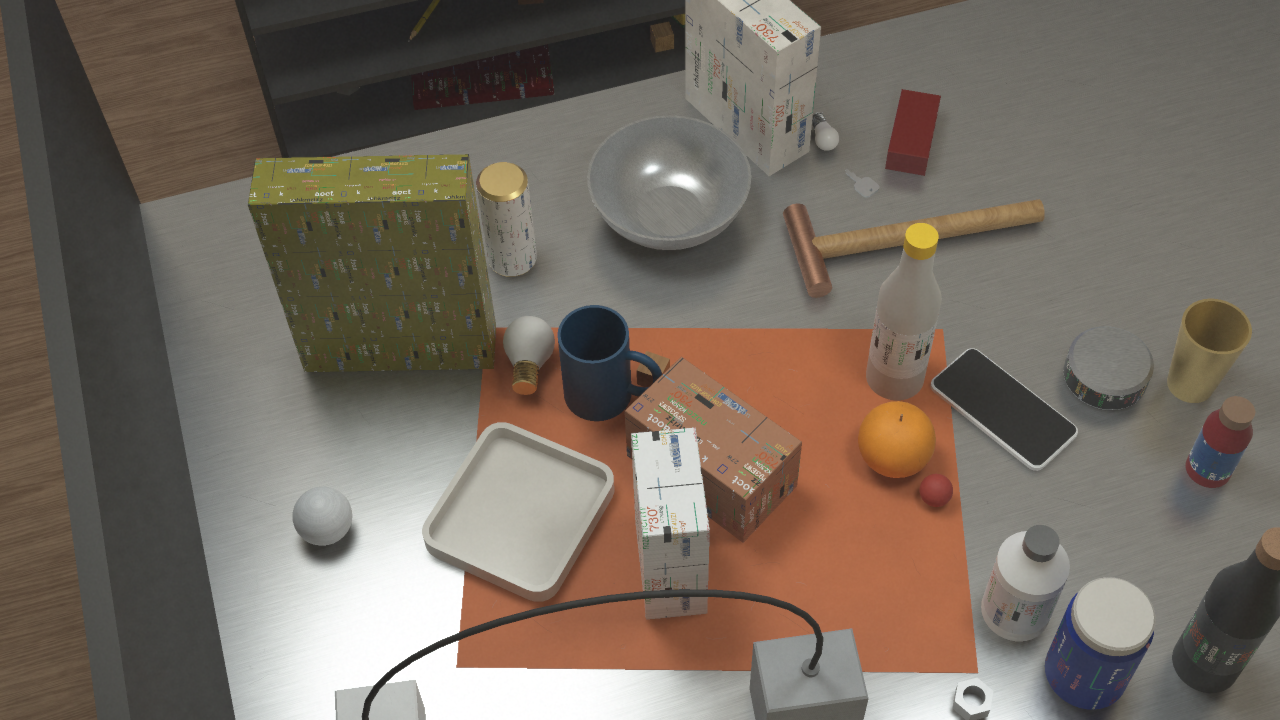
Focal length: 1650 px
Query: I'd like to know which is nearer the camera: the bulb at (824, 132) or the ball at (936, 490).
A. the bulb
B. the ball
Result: B
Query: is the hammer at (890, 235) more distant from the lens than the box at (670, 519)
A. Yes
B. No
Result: A
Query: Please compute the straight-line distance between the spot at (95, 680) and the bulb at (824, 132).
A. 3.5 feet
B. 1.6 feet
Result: A
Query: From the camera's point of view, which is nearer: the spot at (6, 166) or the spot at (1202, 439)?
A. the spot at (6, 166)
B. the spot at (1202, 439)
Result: B
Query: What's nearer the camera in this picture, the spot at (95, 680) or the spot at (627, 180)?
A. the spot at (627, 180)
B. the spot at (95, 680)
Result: B
